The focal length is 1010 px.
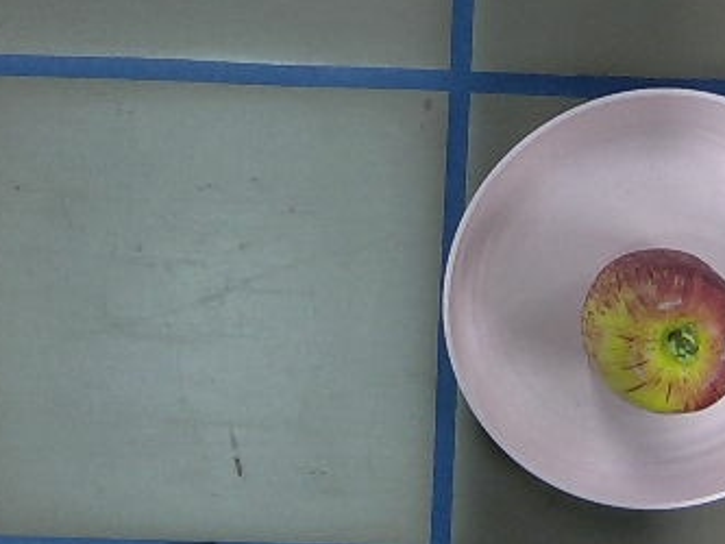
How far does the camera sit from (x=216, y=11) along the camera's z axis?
0.47 metres

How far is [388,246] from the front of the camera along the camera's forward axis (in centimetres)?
49.1

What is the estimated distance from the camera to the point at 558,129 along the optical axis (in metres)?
0.45

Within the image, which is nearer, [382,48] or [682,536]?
[382,48]

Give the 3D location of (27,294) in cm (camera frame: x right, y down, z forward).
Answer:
(-16.2, 1.0, 50.8)

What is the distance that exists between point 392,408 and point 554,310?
9.4 cm

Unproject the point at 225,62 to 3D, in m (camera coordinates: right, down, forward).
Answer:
(-0.065, -0.099, 0.477)

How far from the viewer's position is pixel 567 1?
0.46 meters

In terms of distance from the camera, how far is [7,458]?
528mm

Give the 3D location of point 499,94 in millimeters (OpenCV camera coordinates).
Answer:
(65, -84, 471)

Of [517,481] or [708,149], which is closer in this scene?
[708,149]

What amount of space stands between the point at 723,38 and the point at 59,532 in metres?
0.41

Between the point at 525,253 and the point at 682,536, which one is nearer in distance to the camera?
the point at 525,253

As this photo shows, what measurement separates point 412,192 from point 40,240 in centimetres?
18.1

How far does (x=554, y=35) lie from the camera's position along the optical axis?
463 mm

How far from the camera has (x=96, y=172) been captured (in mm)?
493

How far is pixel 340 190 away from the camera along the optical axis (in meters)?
0.49

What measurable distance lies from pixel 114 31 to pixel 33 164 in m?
0.07

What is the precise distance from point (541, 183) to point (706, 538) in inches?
8.03

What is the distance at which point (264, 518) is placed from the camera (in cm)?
52.6

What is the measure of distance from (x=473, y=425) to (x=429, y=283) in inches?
2.98
